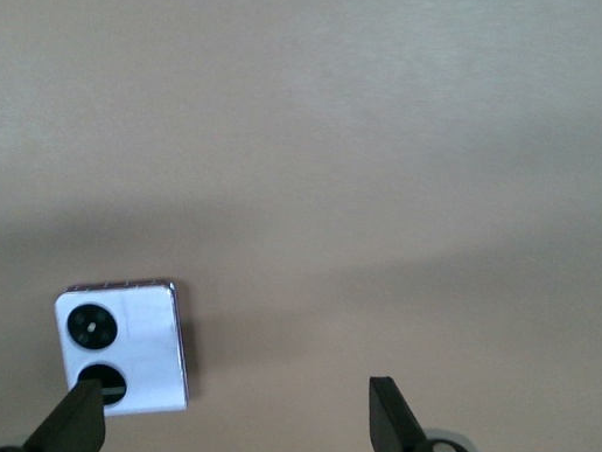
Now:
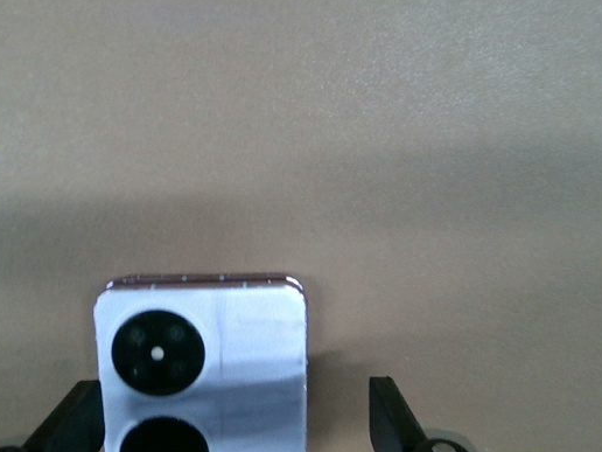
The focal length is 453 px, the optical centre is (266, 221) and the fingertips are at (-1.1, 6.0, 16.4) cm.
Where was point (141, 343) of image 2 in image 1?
[82, 322]
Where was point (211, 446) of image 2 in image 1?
[127, 377]
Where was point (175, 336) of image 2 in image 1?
[101, 317]
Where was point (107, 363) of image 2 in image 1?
[64, 335]
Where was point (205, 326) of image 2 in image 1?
[116, 311]
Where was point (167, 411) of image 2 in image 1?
[100, 359]
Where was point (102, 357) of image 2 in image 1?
[61, 332]
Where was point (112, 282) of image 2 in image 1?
[67, 288]
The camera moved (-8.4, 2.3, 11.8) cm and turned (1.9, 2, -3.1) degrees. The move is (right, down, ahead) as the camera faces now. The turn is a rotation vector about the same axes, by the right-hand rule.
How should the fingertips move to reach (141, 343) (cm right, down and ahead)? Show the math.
In image 1: (82, 322)
Lens distortion: small
Corrected for the turn = (82, 322) rotated by (-1.9, -2, 3.1) degrees = (56, 329)
Shift in x = 56 - 141 = -85 px
Pixels from centre = 56 - 266 = -210 px
Depth = (focal length * move right - pixels from centre * move ahead) / shift = (453 * (-8.4) - (-210) * 11.8) / (-85) = (-3805.2 - (-2478)) / (-85) = -1327.2 / (-85) = 15.6 cm
Right of the camera = (x - centre x) * depth / focal length = (141 - 266) * 15.6 / 453 = -4.3 cm
Down from the camera = (y - centre y) * depth / focal length = (343 - 221) * 15.6 / 453 = 4.2 cm
Offset = (right, down, depth) - fingertips = (-4.3, 4.2, 15.6) - (-1.1, 6.0, 16.4) = (-3.2, -1.8, -0.8) cm
Would the fingertips close on that exact spot? no
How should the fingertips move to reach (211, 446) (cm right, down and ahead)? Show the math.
In image 1: (127, 377)
Lens distortion: small
Corrected for the turn = (127, 377) rotated by (-1.9, -2, 3.1) degrees = (99, 388)
Shift in x = 99 - 211 = -112 px
Pixels from centre = 99 - 266 = -167 px
Depth = (focal length * move right - pixels from centre * move ahead) / shift = (453 * (-8.4) - (-167) * 11.8) / (-112) = (-3805.2 - (-1970.6)) / (-112) = -1834.6 / (-112) = 16.4 cm
Right of the camera = (x - centre x) * depth / focal length = (211 - 266) * 16.4 / 453 = -2.0 cm
Down from the camera = (y - centre y) * depth / focal length = (446 - 221) * 16.4 / 453 = 8.1 cm
Offset = (right, down, depth) - fingertips = (-2.0, 8.1, 16.4) - (-1.1, 6.0, 16.4) = (-0.9, 2.1, 0.0) cm
Would the fingertips close on that exact spot? no
